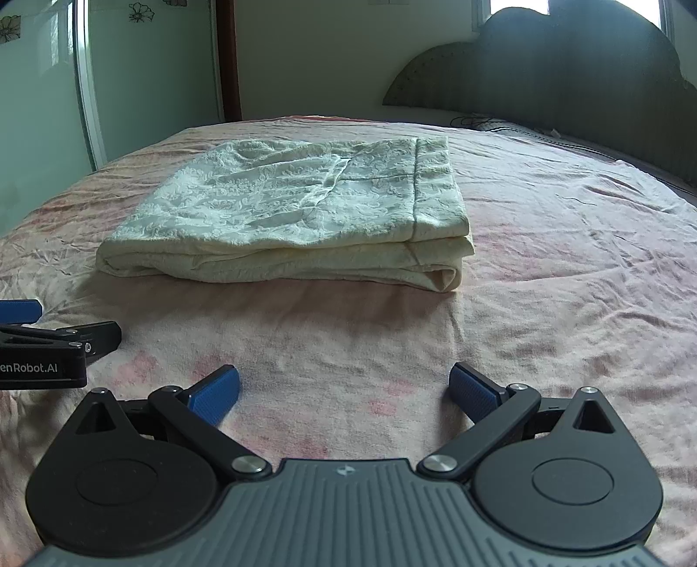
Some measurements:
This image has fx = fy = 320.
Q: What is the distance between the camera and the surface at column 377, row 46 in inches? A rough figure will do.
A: 43 inches
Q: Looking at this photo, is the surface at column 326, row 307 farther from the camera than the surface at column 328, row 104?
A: no
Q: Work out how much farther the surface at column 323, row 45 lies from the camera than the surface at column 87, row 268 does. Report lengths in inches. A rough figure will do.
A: 36 inches
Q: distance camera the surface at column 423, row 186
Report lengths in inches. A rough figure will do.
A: 9 inches
